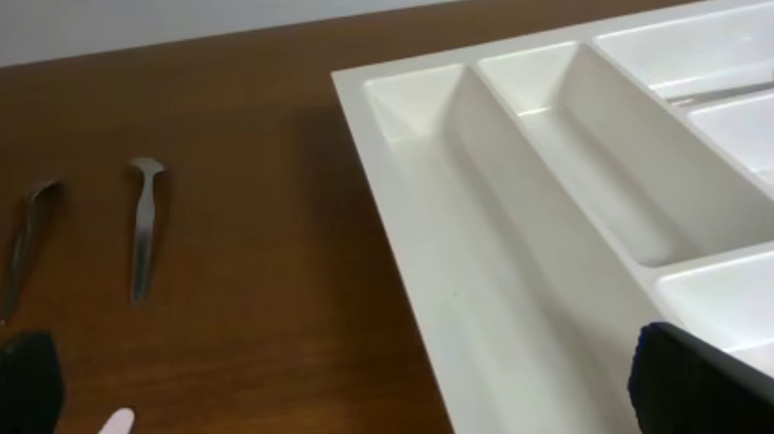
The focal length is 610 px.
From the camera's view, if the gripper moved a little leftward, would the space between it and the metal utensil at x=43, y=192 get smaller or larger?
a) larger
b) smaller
b
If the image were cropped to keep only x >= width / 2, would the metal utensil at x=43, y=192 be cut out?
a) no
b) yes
b
